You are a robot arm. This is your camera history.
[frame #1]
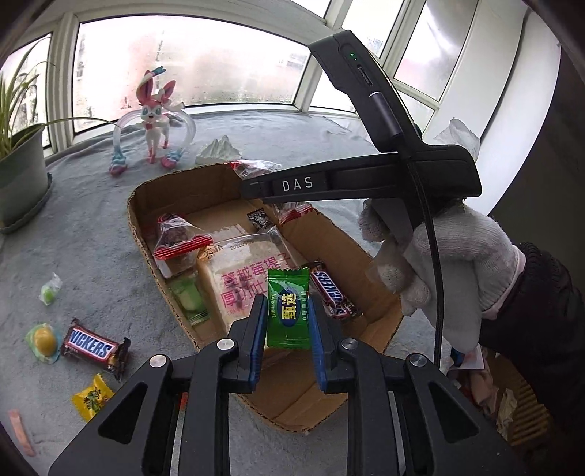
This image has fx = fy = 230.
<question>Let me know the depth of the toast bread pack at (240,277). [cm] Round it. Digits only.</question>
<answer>18</answer>
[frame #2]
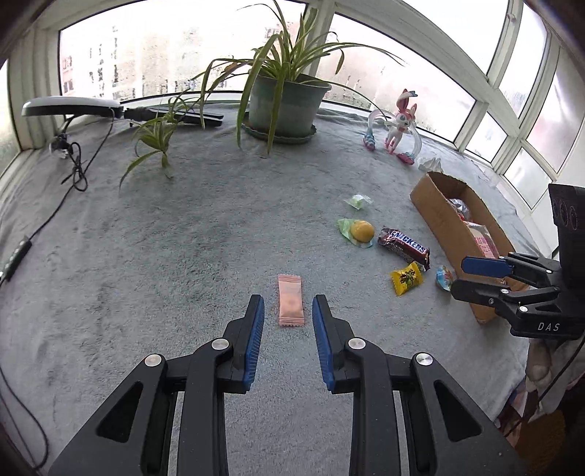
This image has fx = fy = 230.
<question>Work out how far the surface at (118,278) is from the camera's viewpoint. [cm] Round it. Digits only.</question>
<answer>17</answer>
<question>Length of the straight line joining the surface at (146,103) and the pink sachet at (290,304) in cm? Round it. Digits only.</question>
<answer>56</answer>
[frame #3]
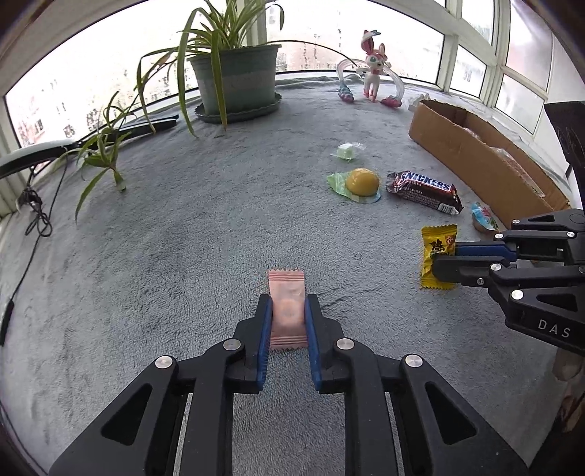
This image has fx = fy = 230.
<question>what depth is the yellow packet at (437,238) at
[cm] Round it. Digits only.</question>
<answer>13</answer>
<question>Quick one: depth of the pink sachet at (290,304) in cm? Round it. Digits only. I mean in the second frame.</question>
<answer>19</answer>
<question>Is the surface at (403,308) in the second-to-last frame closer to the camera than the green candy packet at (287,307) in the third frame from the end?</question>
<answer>No.</answer>
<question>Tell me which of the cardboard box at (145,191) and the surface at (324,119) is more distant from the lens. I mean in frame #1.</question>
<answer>surface at (324,119)</answer>
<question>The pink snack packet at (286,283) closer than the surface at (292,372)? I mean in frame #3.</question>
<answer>No.</answer>
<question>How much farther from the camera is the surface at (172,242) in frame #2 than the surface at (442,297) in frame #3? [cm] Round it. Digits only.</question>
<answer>8</answer>
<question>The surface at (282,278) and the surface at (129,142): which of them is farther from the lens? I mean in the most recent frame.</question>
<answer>surface at (129,142)</answer>
